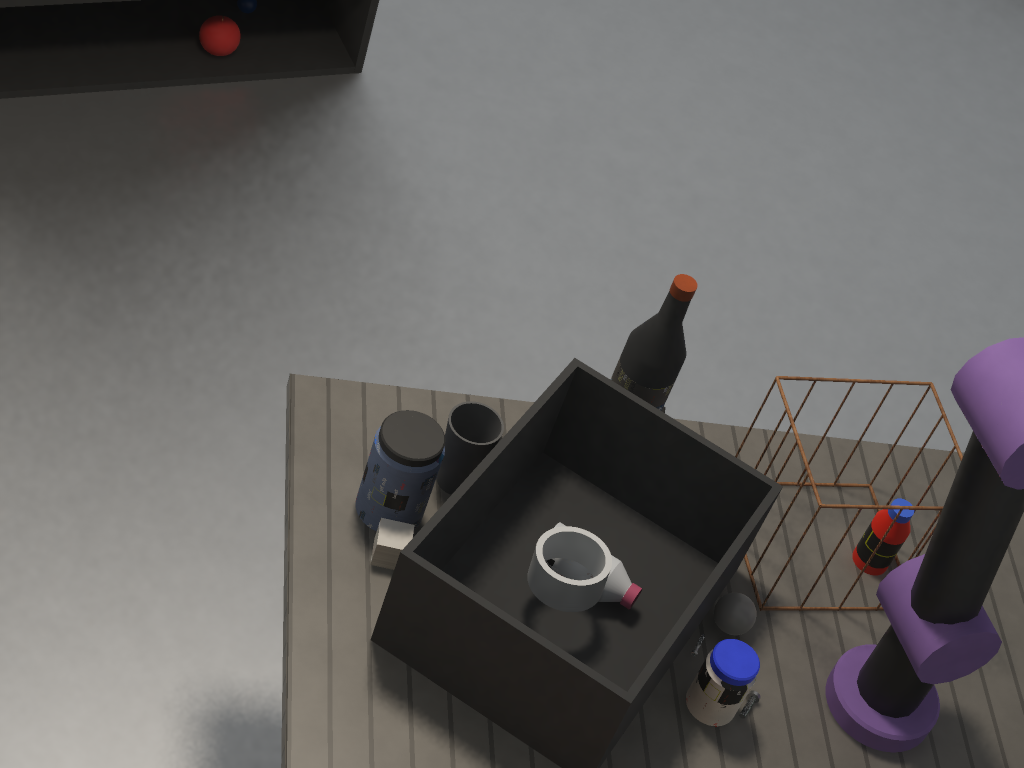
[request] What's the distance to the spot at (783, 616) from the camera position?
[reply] Approx. 8.0 feet
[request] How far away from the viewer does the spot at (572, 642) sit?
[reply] Approx. 7.6 feet
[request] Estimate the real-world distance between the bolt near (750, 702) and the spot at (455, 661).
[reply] Approx. 1.2 feet
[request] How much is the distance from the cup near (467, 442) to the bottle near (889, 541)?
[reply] Approx. 1.8 feet
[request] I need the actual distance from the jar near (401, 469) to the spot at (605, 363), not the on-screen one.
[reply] Approx. 4.5 feet
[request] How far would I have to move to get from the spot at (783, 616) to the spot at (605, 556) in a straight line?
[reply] Approx. 0.9 feet
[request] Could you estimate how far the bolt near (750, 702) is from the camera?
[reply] Approx. 7.6 feet
